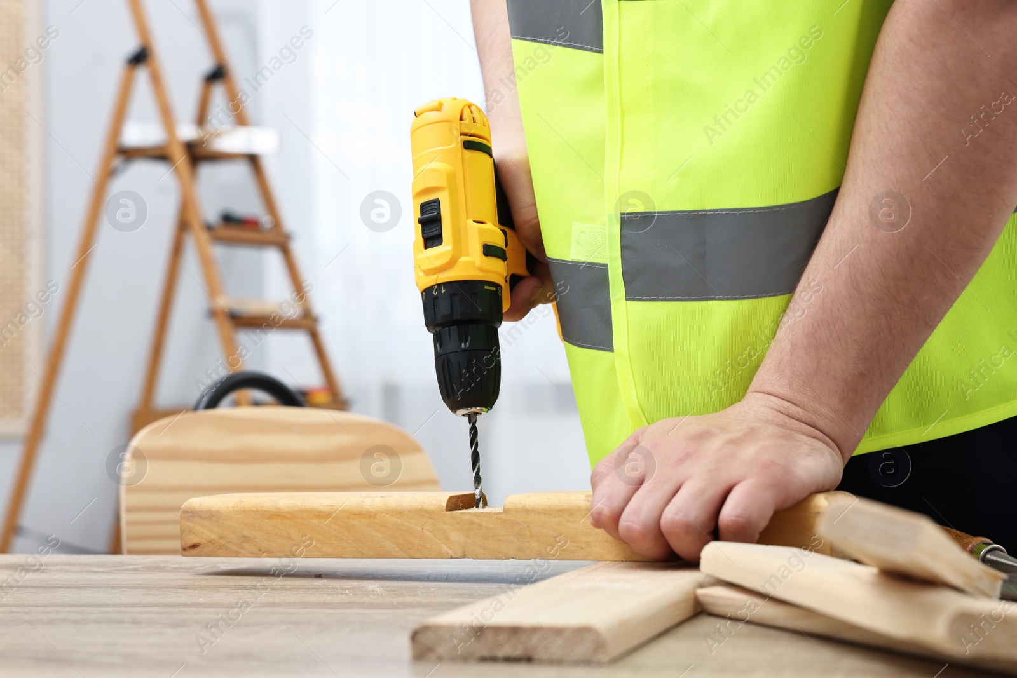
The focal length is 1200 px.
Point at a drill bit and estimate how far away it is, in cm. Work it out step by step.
Pixel: (476, 462)
Opposite edges: (471, 412), (480, 508)
Apparent size = sqrt((480 - 471)**2 + (508 - 412)**2) = 96 px
Actual size ~ 5.3 cm
Distance = focal length * actual size / apparent size = 1200 * 5.3 / 96 = 66.2 cm
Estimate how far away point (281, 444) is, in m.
0.871
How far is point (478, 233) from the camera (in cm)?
69.2
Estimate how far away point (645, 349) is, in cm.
63.8
